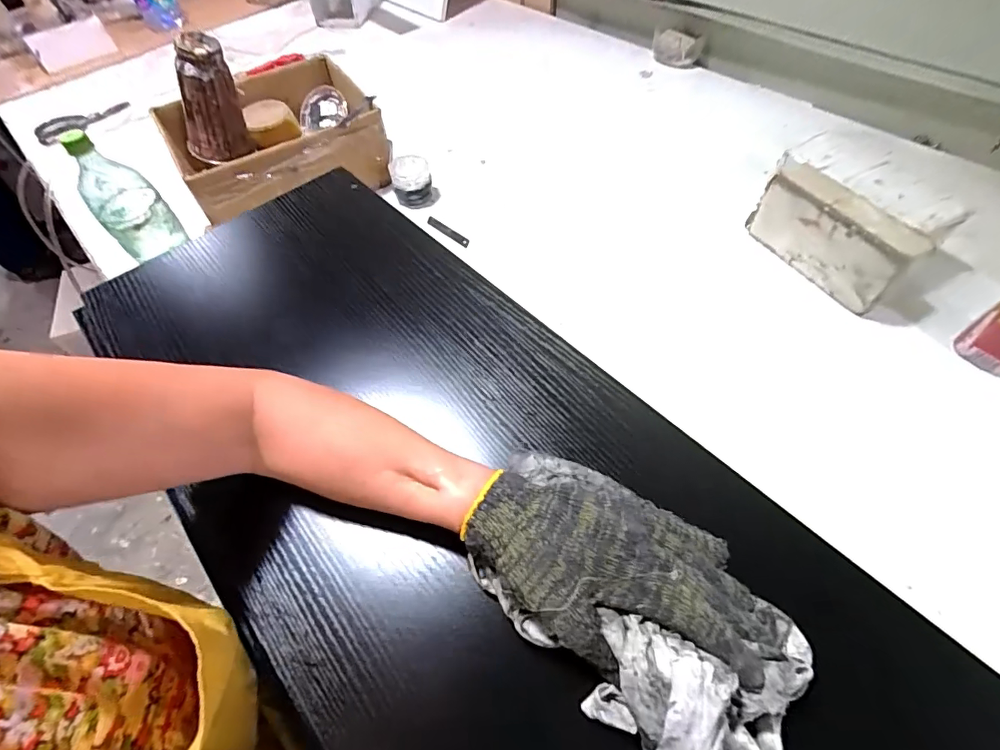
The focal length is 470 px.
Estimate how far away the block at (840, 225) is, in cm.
64.0
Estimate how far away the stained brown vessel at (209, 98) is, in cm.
69.9
